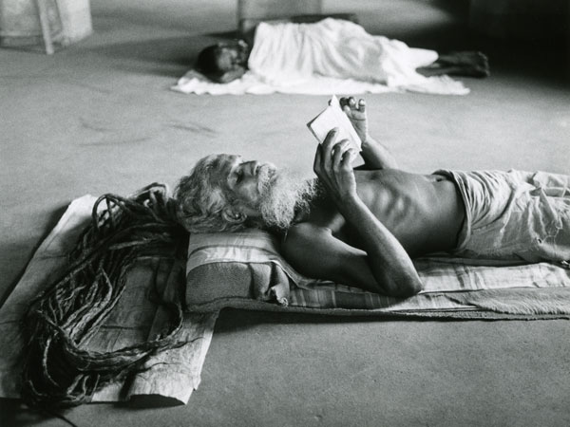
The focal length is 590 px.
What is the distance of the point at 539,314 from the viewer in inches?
88.5

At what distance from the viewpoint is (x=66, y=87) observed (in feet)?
16.0

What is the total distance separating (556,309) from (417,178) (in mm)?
730

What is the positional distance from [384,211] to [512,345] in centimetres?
67

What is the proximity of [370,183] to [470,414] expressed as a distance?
3.01 ft

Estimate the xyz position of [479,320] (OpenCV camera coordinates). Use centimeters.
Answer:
(74, 41, 225)

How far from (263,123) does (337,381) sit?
2.55 metres

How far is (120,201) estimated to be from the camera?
2682 millimetres

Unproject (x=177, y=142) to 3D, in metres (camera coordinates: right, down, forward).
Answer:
(-0.72, -0.47, 3.91)

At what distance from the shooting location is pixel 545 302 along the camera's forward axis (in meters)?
2.28

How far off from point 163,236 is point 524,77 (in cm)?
381

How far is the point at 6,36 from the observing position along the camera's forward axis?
6.00 metres

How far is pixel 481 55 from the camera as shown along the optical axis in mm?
5055

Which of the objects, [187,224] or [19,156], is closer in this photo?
[187,224]

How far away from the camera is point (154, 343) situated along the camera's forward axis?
6.64 ft

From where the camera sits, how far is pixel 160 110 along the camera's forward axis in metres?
4.44

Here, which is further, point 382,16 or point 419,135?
point 382,16

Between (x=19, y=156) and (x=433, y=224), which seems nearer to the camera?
(x=433, y=224)

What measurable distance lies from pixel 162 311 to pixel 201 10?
241 inches

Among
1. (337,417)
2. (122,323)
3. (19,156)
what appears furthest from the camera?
(19,156)

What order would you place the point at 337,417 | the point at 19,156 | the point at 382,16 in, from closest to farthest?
the point at 337,417 < the point at 19,156 < the point at 382,16

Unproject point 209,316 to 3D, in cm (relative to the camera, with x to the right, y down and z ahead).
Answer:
(-29, 39, 224)

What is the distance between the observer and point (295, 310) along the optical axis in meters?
2.25
